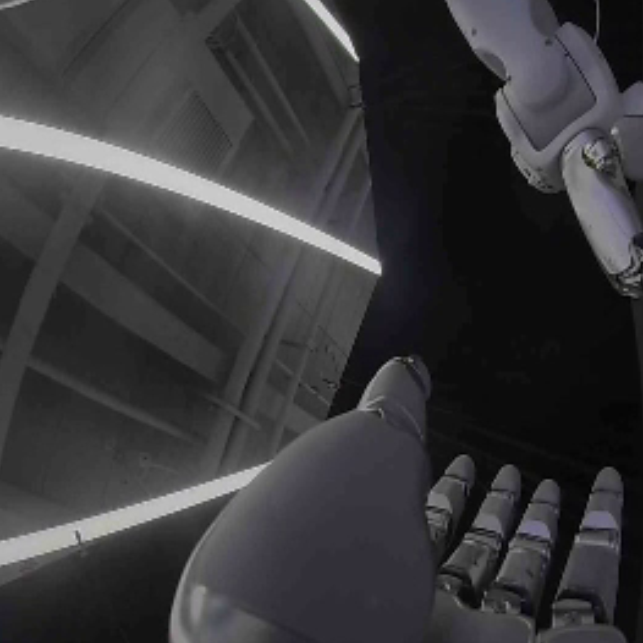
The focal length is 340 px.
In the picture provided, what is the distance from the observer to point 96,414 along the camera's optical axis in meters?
2.07

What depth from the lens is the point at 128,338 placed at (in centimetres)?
218.0

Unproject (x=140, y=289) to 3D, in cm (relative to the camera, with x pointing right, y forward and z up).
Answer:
(-127.7, 218.2, 21.0)

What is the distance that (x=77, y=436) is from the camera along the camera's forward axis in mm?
1972

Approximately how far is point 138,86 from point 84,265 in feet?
3.60

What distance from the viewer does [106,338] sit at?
207.6 cm

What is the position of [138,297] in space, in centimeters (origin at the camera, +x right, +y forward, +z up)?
(-129.1, 217.1, 16.9)

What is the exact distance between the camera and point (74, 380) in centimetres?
191.3

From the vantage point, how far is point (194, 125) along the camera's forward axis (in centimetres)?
236.7

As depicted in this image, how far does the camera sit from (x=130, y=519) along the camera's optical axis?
1.43 metres

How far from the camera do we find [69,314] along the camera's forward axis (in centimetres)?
189.8

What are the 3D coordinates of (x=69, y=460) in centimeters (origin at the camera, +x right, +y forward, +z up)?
(-184.0, 192.7, -71.5)

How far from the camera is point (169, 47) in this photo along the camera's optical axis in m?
2.19
